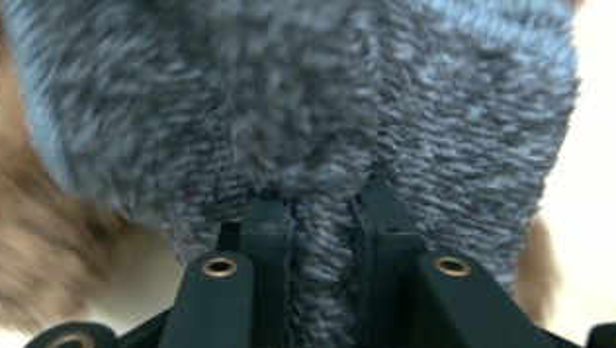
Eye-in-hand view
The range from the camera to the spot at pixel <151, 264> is 0.165 m.
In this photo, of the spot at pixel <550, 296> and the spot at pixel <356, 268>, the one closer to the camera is the spot at pixel <356, 268>.
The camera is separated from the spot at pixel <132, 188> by 0.090 m.
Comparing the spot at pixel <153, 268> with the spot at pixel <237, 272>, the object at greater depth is the spot at pixel <153, 268>.
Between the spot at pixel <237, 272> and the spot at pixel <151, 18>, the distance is 0.053 m.
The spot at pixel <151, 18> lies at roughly 0.082 m from the camera.
